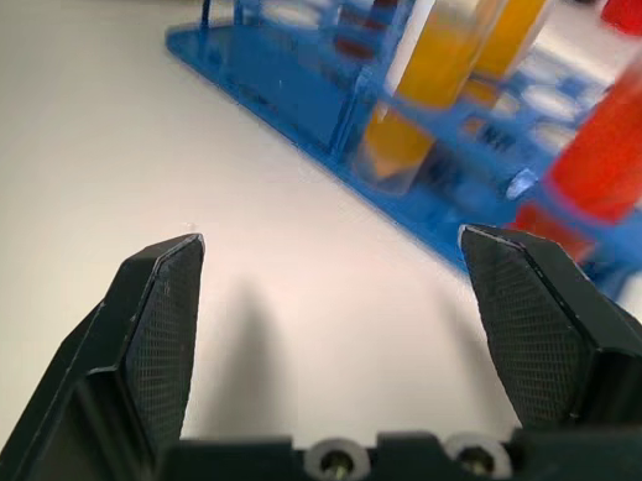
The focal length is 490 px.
Distance of pixel (458, 142) from camera < 26cm? True or false? -> True
How much distance lies between pixel (527, 310) and pixel (386, 10), point to point (cm)? -> 20.8cm
Find the depth of pixel (527, 310). Give it in cm. -> 7.9cm
Report the depth value at pixel (386, 10). Give it in cm. -> 24.5cm
Which is farther out, pixel (603, 369) or pixel (316, 345)? -> Pixel (316, 345)
Determine whether pixel (573, 418) or pixel (440, 85) is closer to the camera. -> Pixel (573, 418)
